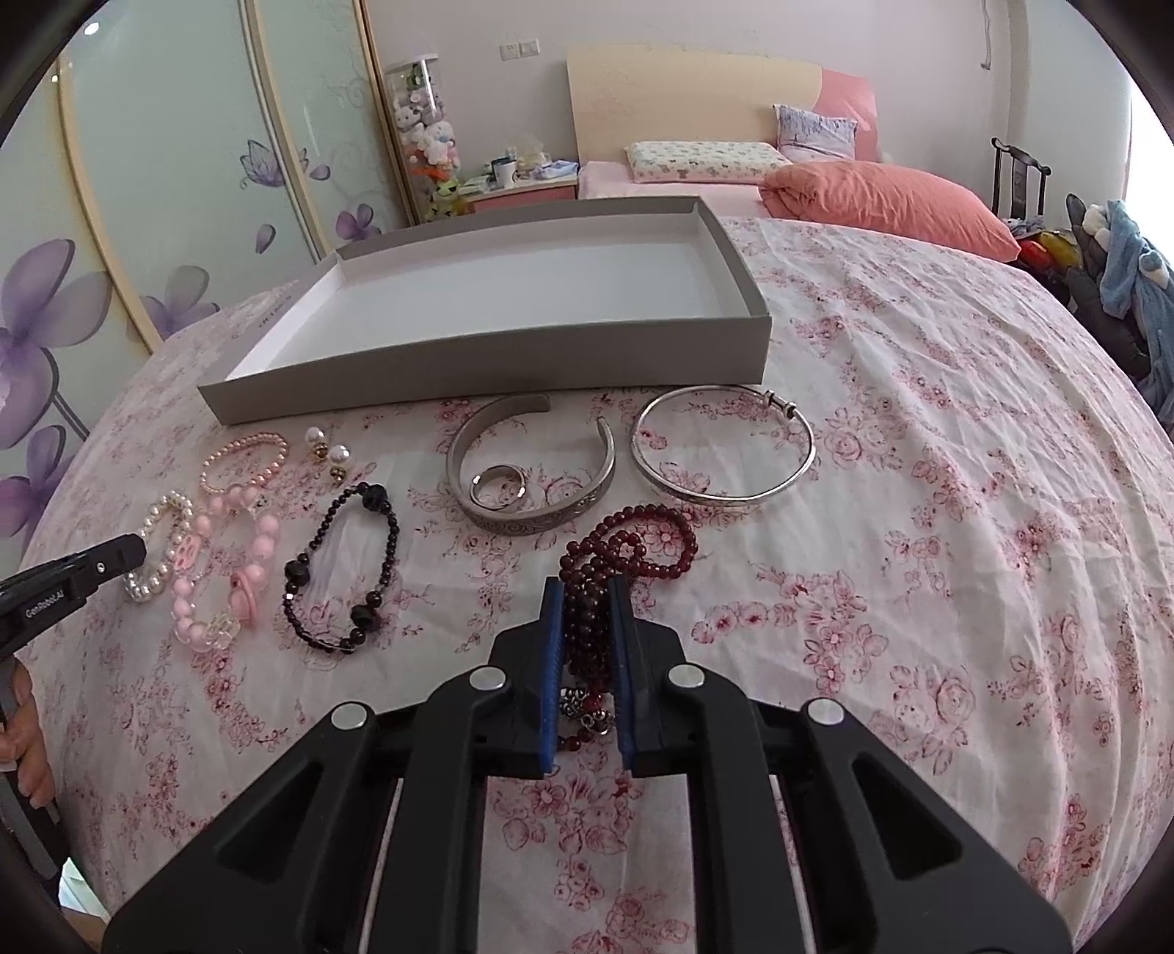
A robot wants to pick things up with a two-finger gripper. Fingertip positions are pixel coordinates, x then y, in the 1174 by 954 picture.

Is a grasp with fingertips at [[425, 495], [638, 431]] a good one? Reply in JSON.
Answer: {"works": true}

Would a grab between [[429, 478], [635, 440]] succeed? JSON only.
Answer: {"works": true}

